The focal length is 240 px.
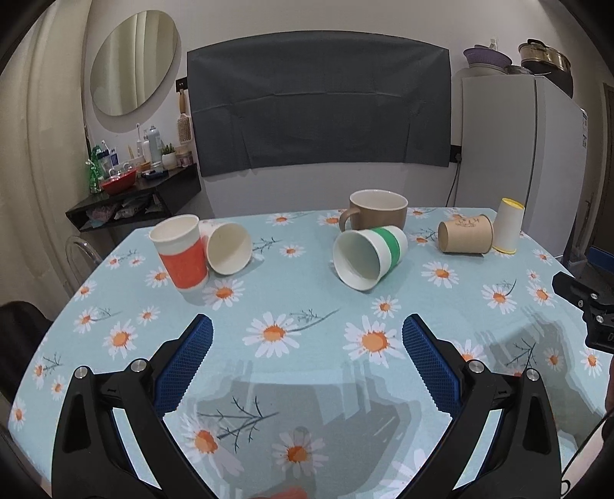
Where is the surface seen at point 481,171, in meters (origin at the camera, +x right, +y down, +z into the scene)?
(0.771, -0.347, 0.788)

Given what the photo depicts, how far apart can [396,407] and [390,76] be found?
3.532 feet

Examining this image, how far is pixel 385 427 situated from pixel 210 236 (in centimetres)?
28.9

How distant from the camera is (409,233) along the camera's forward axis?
0.410 m

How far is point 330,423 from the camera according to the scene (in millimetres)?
151

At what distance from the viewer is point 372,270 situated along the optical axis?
28.7cm

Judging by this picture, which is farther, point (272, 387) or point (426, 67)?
point (426, 67)

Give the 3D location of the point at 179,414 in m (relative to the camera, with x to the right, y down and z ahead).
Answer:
(-0.112, 0.146, 0.150)

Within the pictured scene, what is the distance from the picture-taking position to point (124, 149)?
81.7 centimetres

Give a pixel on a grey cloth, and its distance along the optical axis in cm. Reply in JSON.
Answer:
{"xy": [318, 104], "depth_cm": 81.7}

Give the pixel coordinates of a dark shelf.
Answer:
(134, 200)

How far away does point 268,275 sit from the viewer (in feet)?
1.068

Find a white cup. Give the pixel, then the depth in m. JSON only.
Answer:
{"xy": [228, 248], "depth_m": 0.327}

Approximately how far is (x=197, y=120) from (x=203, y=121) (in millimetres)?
32

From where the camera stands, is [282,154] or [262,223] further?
[282,154]

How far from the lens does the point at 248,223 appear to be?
477 mm

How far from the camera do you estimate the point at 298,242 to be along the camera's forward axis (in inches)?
15.76

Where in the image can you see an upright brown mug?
(378,209)

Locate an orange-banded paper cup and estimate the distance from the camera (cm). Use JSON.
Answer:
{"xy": [180, 253], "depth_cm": 26.0}

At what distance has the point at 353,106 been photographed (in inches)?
32.28

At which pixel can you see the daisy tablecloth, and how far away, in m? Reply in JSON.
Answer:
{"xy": [307, 368], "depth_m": 0.199}

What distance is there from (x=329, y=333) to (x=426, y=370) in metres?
0.161

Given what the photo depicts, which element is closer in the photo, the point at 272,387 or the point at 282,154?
the point at 272,387
